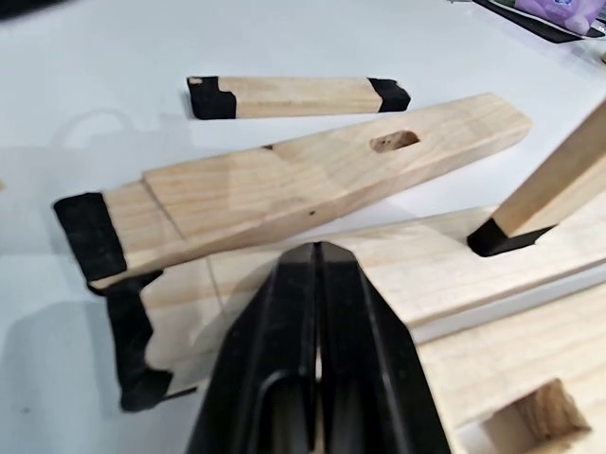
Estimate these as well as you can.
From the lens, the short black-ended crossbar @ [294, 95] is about 16.8 centimeters away.
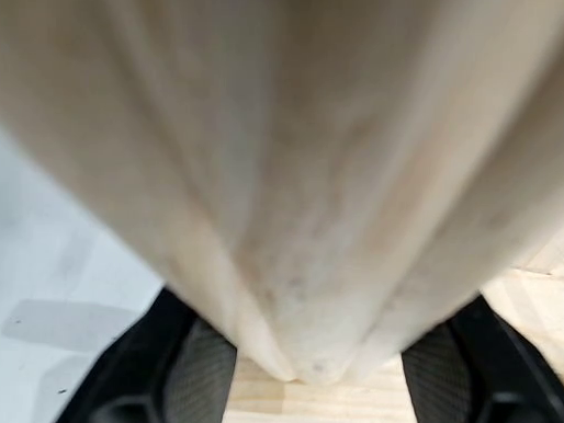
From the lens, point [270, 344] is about 7.2 centimeters away.
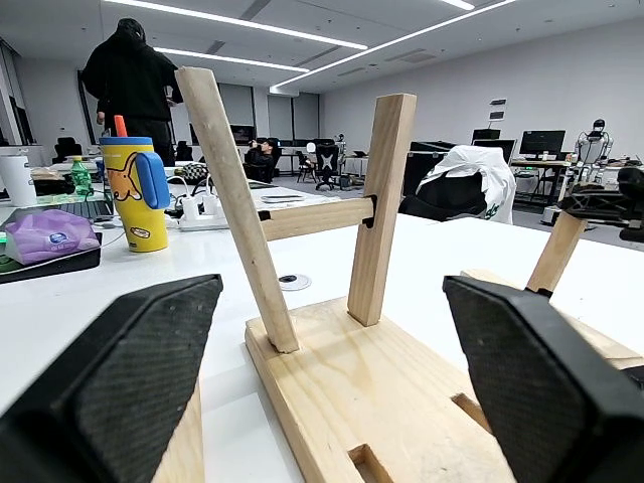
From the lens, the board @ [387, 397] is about 21.0 centimeters away.
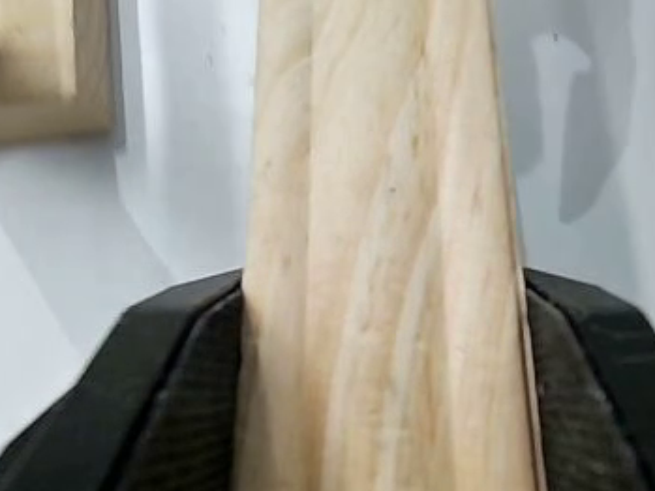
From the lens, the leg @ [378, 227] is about 8.0 centimeters away.
